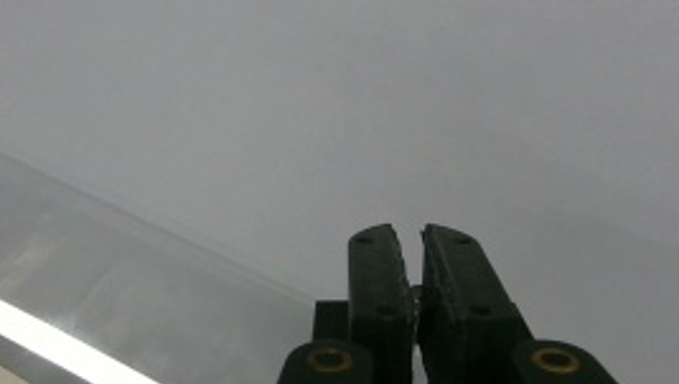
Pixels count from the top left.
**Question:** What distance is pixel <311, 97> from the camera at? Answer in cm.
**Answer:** 18.7cm

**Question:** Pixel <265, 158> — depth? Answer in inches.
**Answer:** 7.0in

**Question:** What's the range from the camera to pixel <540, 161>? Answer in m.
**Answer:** 0.173m

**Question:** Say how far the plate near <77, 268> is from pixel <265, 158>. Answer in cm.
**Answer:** 6.5cm

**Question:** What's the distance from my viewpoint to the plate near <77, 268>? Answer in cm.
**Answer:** 16.6cm

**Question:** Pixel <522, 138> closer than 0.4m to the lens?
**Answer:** Yep

